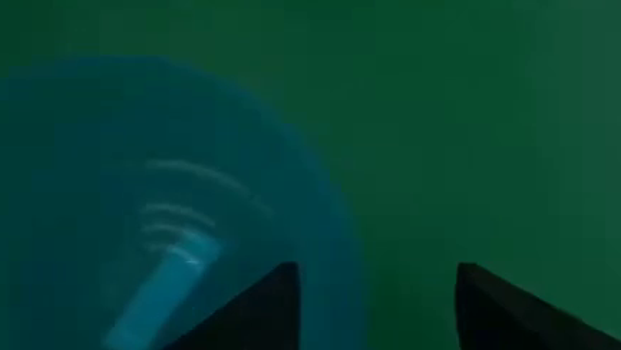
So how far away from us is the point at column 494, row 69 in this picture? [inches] approx. 6.7 in
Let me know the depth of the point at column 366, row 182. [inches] approx. 6.3 in
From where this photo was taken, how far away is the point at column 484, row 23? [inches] approx. 6.8 in
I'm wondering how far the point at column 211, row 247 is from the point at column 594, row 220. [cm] approx. 13.3 cm
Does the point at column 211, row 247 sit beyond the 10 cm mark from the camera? yep
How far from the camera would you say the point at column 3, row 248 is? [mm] approx. 148 mm
